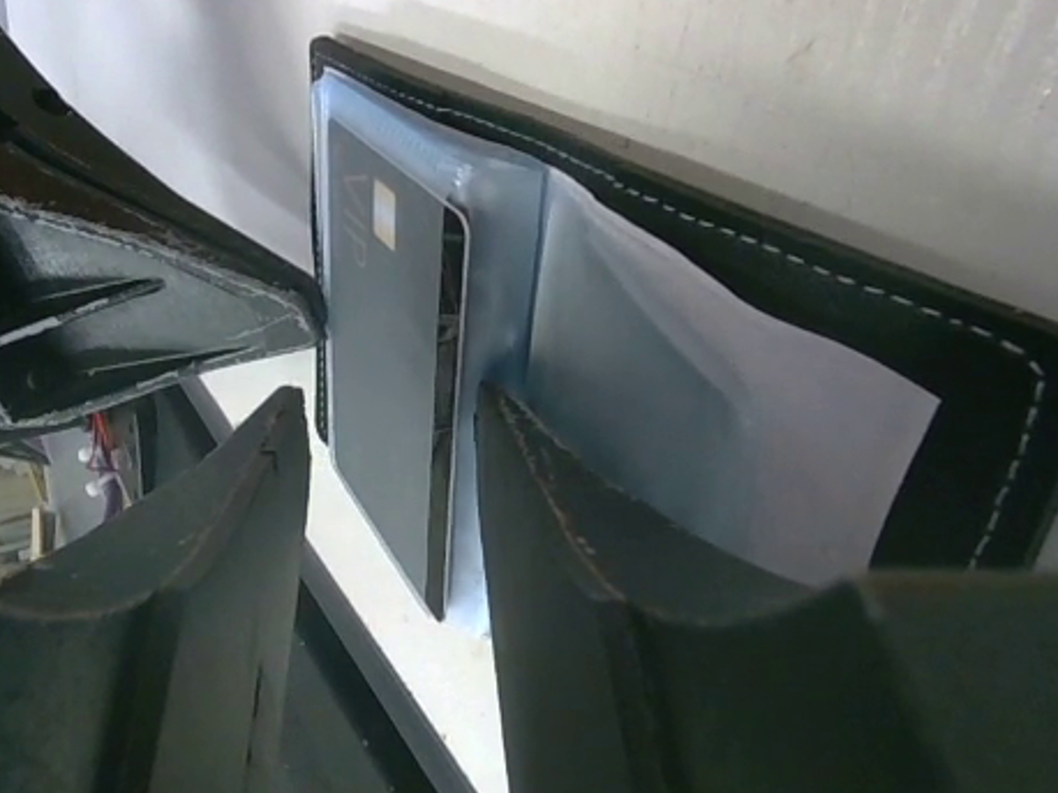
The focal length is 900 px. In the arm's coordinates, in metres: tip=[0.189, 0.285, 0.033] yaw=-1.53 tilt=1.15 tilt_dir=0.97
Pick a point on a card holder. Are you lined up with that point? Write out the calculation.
Card holder: pixel (1017, 382)
Where the gripper would land if lowered vertically: (450, 389)
Gap right in the image ~ 0.079 m
Gap up in the image ~ 0.028 m
Image right, in the arm's axes = (cos(yaw), sin(yaw)) = (cos(-1.53), sin(-1.53)) = (0.041, -0.999)
Image up, in the arm's axes = (-sin(yaw), cos(yaw)) = (0.999, 0.041)
Move = gap right * image right + gap up * image up = 0.079 * (0.041, -0.999) + 0.028 * (0.999, 0.041) = (0.031, -0.078) m
Goal = tip + move = (0.189, 0.285) + (0.031, -0.078) = (0.220, 0.207) m
Length of the move = sqrt(0.031**2 + (-0.078)**2) = 0.084 m
Lined up (within 0.02 m)? 0.084 >= 0.02, so no
